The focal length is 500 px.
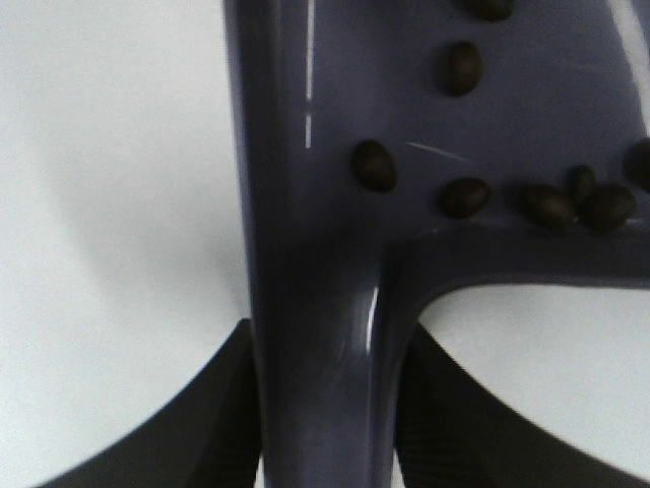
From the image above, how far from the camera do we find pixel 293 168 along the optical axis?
0.346ft

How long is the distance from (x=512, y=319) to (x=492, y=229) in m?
0.022

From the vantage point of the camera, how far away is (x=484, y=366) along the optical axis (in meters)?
0.119

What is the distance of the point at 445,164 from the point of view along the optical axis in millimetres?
102

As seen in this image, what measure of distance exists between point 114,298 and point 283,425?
5.3cm

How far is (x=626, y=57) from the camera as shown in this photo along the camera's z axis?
0.309 feet

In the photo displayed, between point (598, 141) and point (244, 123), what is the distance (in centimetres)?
7.1

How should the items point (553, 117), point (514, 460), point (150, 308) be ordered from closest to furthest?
point (514, 460) → point (553, 117) → point (150, 308)

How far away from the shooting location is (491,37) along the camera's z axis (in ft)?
0.308

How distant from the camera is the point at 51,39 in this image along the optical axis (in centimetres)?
10.6

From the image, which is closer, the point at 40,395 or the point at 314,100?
the point at 314,100

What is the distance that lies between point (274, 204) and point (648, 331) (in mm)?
84

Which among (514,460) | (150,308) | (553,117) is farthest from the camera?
(150,308)

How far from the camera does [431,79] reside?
0.097 meters

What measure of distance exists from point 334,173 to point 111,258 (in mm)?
61

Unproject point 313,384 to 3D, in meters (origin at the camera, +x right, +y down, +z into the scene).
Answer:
(-0.002, 0.039, 0.120)

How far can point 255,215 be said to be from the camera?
0.362ft

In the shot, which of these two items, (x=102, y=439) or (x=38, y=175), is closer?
(x=38, y=175)

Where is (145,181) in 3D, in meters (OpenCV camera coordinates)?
(-0.040, -0.009, 0.115)

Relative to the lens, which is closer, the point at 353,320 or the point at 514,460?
the point at 514,460

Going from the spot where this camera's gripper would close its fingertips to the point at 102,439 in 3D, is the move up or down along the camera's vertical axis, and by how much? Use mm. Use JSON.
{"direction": "down", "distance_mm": 33}

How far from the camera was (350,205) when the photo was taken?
0.107 m

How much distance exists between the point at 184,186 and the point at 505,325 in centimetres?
7.9

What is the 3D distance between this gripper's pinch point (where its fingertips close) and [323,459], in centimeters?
2.8

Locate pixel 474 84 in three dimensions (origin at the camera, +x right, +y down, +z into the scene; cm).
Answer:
(2.9, -2.6, 9.6)

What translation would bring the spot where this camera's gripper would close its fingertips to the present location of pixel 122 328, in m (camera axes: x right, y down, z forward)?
(-0.052, -0.004, 0.011)

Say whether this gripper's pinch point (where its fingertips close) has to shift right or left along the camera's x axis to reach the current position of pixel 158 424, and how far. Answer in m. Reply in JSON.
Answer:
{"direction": "left", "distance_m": 0.024}
